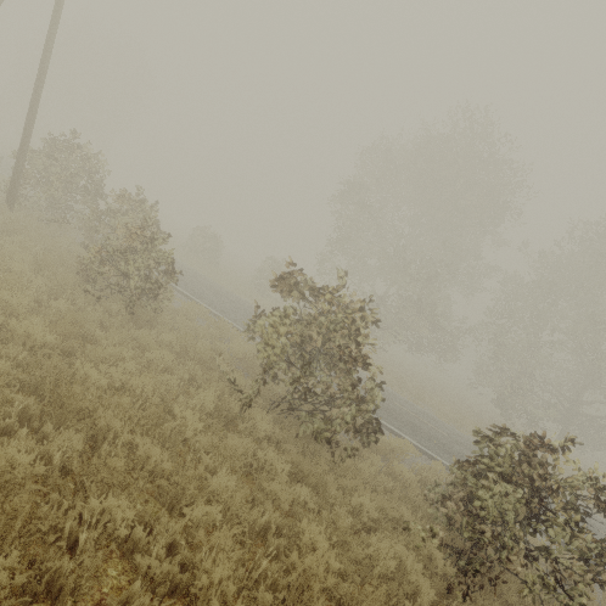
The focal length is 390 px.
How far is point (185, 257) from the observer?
28.1 meters

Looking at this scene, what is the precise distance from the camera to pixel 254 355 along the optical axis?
37.7 feet

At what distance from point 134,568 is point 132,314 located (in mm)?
6804

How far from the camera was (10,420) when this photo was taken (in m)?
4.38

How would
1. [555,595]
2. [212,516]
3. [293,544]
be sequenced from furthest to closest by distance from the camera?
1. [555,595]
2. [293,544]
3. [212,516]

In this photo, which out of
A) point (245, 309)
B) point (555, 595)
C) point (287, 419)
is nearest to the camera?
point (555, 595)

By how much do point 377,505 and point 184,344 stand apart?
5266 mm

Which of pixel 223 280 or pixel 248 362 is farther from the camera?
pixel 223 280

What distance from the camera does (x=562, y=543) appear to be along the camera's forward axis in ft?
37.8

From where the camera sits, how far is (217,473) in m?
5.74

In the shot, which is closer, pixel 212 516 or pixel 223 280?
pixel 212 516

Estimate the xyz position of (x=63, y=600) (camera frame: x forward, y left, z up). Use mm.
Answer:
(3180, 1930, -2374)

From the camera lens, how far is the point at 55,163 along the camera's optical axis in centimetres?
1304

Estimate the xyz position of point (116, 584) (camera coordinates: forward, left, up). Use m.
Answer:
(3.70, 1.74, -2.59)

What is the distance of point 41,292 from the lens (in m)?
8.47

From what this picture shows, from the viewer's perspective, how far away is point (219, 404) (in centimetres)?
734

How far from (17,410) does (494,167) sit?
28207mm

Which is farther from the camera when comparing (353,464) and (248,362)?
(248,362)

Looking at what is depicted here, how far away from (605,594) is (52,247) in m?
16.0

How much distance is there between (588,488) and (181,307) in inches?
430
